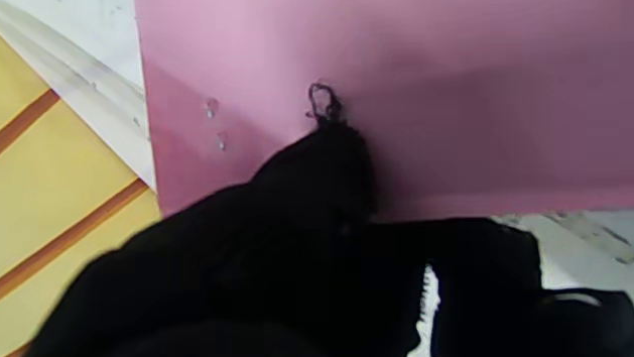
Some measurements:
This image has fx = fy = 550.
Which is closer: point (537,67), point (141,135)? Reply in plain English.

Going with point (537,67).

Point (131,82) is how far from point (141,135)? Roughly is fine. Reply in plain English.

That's roughly 57 mm.

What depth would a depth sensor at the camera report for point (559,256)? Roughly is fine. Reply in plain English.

I'd say 147 mm.

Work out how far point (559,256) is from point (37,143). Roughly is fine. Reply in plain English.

The distance is about 349 mm.

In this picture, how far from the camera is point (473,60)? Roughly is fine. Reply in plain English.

112 mm, roughly.

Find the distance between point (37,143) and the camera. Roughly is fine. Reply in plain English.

It's about 376 mm away.

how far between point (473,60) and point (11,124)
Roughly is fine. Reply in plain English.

I'd say 358 mm.

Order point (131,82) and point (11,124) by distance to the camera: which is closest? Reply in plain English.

Point (131,82) is closest.

